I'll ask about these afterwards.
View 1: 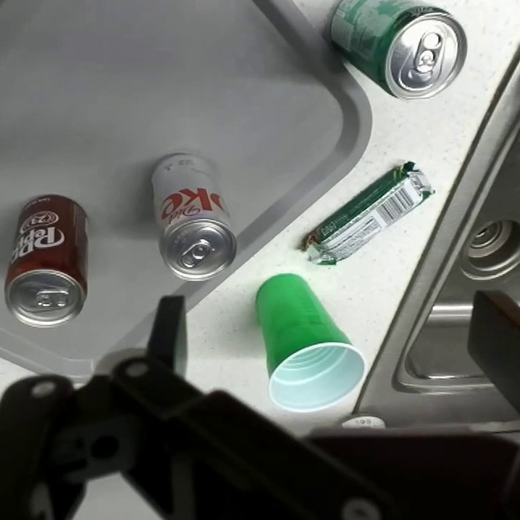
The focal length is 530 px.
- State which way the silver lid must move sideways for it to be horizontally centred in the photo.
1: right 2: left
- 2
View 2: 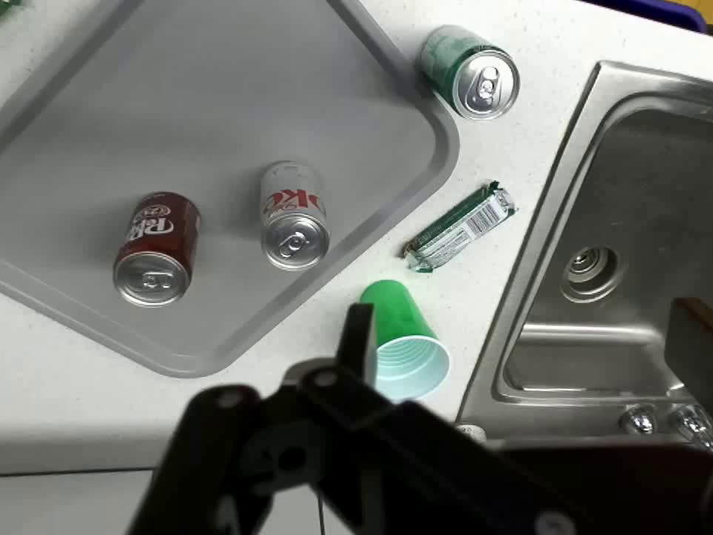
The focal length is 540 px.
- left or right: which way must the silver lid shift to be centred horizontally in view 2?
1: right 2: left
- 1
